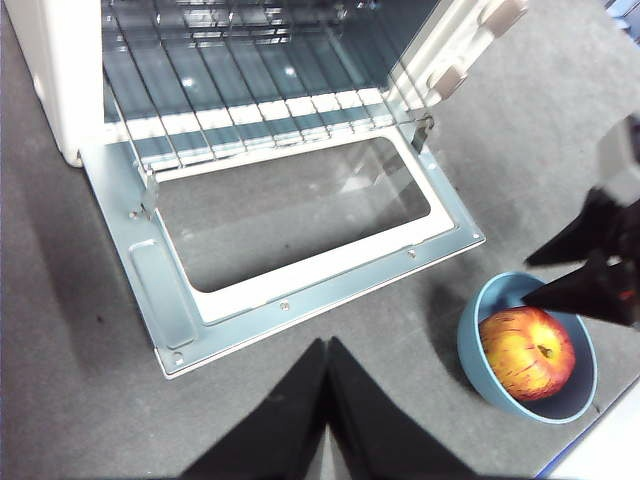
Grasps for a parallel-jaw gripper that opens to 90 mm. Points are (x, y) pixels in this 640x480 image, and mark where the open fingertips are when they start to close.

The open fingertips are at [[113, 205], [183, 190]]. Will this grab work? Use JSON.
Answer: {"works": true}

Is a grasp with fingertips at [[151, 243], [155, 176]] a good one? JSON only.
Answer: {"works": false, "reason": "slips"}

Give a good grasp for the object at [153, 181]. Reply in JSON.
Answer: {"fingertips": [[131, 197], [162, 188]]}

